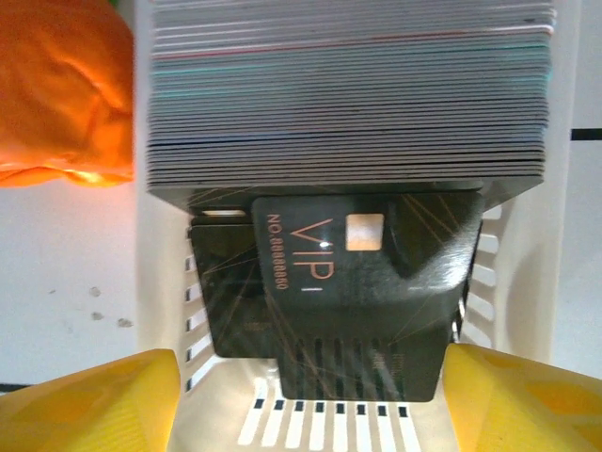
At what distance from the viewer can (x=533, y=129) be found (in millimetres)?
72

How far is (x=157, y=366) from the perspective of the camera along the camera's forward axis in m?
0.083

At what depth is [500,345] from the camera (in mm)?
104

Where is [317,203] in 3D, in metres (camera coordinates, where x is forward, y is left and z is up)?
(0.086, -0.004, 0.006)

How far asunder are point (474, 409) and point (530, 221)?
0.068 meters

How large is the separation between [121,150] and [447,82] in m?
0.083

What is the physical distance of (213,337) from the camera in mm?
128

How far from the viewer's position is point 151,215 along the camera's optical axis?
0.099 meters

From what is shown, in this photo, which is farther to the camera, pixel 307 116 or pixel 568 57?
pixel 568 57

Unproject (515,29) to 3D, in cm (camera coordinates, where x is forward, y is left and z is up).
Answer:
(7.2, -4.2, 3.9)

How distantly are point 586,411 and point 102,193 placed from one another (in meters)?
0.156

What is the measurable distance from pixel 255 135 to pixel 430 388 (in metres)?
0.100

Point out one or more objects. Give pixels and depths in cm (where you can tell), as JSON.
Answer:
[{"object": "basket", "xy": [527, 282]}, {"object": "cards", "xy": [348, 94], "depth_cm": 7.6}]

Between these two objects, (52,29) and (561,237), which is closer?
(52,29)

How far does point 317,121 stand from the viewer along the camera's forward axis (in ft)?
0.253

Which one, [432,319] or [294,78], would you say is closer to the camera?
[294,78]

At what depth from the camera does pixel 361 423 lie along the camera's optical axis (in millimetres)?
133

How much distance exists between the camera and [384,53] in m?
0.075
